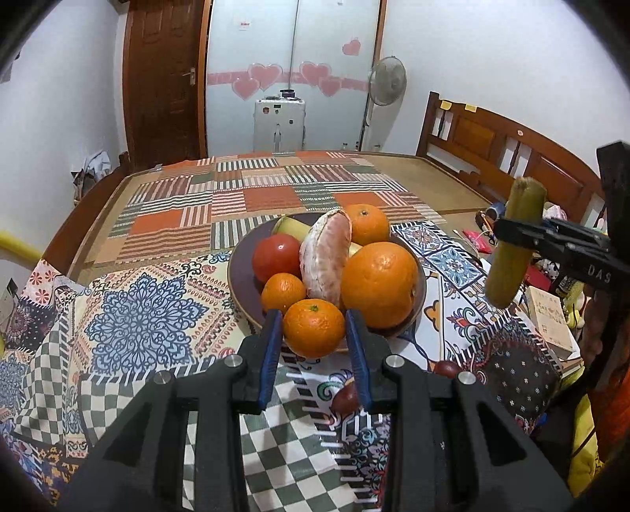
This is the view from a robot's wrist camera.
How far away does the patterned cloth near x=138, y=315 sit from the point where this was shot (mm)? Approximately 187 mm
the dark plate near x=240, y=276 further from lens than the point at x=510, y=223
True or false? True
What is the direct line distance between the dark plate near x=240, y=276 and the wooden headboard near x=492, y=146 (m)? Approximately 1.463 m
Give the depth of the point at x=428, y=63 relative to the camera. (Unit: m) Approximately 1.208 m
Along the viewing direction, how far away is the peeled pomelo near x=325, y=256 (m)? Approximately 0.195 m
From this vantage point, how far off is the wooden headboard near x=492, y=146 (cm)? Approximately 99.5 cm
